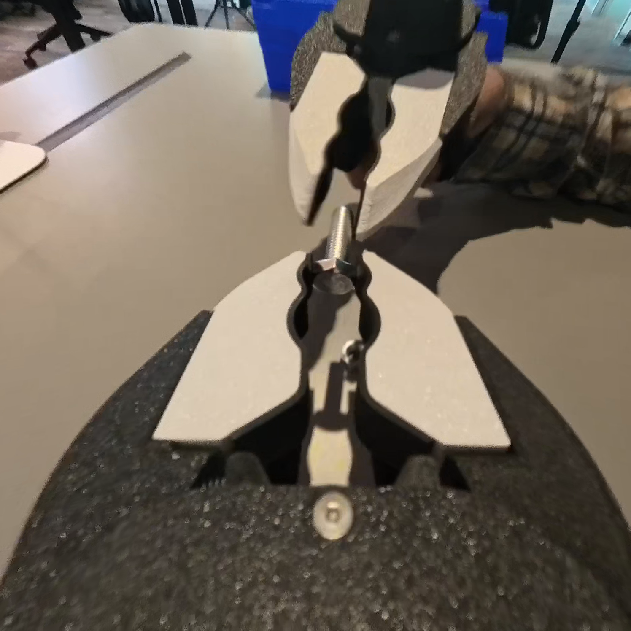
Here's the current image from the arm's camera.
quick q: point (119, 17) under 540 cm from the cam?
Yep.
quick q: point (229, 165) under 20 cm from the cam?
Nope.
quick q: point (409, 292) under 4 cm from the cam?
Nope.
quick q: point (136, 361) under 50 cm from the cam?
Yep.
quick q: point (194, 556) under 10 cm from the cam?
Yep.
